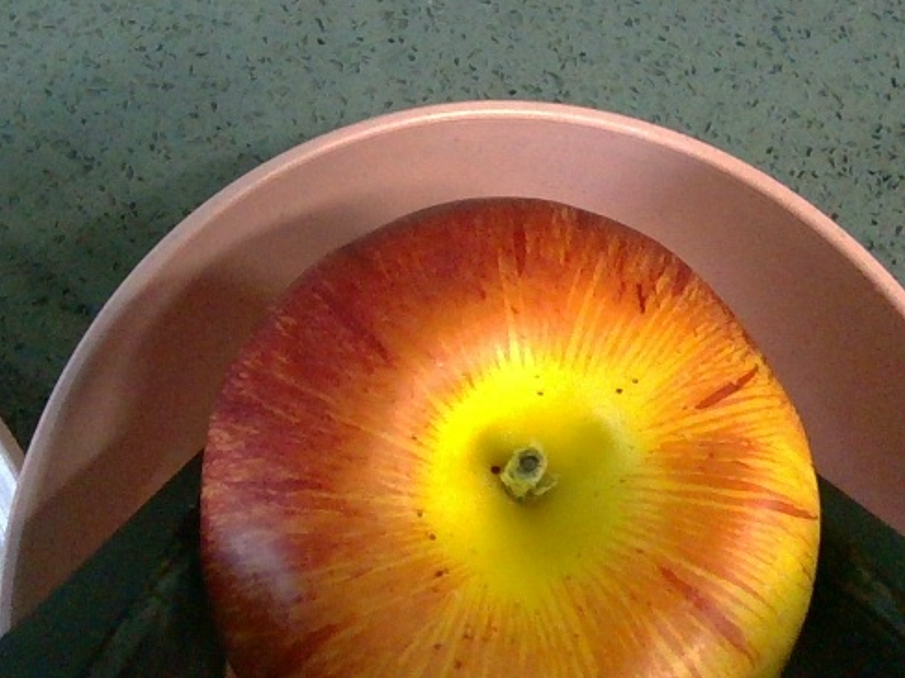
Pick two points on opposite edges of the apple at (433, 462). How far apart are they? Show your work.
Actual span ~ 6.1 cm
Edge pixels: (204, 462), (811, 462)
Span in pixels = 811 - 204 = 607 px
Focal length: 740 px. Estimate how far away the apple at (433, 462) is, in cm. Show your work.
Depth = focal length * actual span / span in pixels = 740 * 6.1 / 607 = 7.4 cm
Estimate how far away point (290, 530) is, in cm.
6.8
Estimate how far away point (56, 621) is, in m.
0.064
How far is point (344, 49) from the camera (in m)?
0.186
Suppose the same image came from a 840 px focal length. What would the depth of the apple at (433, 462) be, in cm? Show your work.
Depth = focal length * actual span / span in pixels = 840 * 6.1 / 607 = 8.4 cm
